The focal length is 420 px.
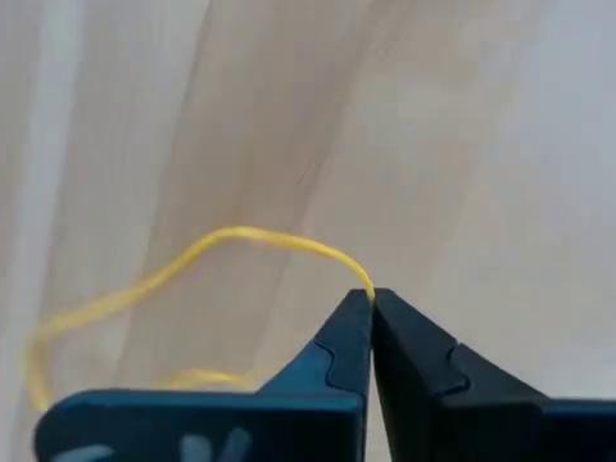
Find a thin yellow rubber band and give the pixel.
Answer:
[191, 252]

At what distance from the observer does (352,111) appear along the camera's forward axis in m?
0.124

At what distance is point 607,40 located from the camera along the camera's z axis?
0.381 feet

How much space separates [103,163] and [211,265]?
46 millimetres

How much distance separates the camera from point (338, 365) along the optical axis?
6.5cm

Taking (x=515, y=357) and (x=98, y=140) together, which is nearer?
(x=98, y=140)

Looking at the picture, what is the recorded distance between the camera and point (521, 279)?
5.50 inches

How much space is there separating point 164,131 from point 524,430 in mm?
121

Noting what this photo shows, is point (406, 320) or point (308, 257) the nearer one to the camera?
point (406, 320)

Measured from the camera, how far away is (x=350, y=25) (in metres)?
0.117

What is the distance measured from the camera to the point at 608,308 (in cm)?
14.2

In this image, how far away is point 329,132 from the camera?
127 millimetres

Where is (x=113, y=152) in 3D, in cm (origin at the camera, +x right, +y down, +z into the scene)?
(-6.0, -2.5, 13.0)

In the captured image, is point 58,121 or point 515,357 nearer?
point 58,121

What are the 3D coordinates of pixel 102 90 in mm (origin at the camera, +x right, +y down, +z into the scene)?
(-61, -42, 125)

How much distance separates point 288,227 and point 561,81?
0.306ft

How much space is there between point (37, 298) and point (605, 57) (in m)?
0.198

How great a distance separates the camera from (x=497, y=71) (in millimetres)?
120
